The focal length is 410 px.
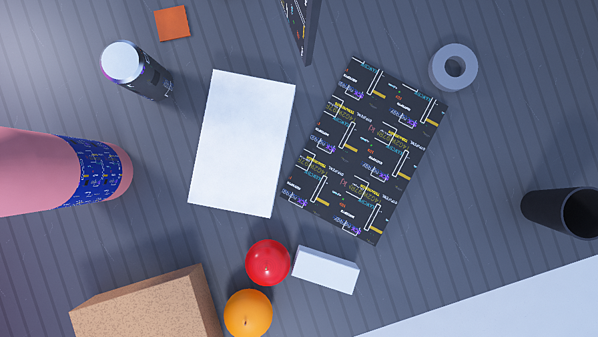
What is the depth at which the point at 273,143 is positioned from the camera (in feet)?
1.950

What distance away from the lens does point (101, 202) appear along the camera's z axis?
2.056 feet

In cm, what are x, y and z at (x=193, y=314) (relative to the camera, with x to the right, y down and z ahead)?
(-14.1, 19.4, 55.2)

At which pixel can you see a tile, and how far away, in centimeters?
(172, 23), 62.6 centimeters

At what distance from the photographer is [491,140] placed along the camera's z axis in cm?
63.5

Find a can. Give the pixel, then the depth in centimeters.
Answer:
(135, 70), 49.5 centimeters

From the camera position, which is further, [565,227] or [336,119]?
[336,119]

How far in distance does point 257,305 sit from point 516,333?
1.286 m

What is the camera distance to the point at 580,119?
63.7 cm

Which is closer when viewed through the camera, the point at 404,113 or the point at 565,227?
the point at 565,227

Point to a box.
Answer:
(241, 144)

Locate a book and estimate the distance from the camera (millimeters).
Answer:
(364,151), 623 millimeters

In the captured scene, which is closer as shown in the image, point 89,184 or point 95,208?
point 89,184

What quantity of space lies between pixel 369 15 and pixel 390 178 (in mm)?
250

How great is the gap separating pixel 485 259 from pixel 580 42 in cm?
36.5

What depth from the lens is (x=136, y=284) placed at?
60.7 cm

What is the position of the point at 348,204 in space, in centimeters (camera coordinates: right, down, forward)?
(7.4, 5.5, 62.2)

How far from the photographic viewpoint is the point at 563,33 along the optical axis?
2.092ft

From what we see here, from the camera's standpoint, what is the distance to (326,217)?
0.622m

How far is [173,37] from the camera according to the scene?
62.6cm

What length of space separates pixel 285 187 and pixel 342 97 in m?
0.159
